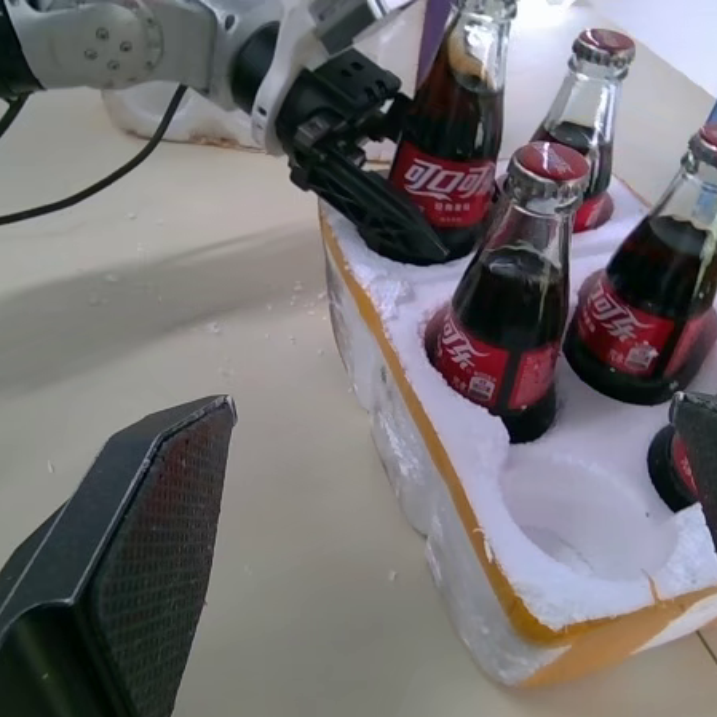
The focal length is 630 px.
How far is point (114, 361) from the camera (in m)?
0.390
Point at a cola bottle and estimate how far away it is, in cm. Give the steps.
Location: (642, 334)
Edges: (622, 399), (705, 127)
Size in the image = √((705 - 622)² + (399 - 127)²) = 284 px
Physical size ≈ 11.8 cm
Depth = focal length × physical size / size in the image = 630 × 11.8 / 284 = 26.2 cm
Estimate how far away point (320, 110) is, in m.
0.302
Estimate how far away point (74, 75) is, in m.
0.305
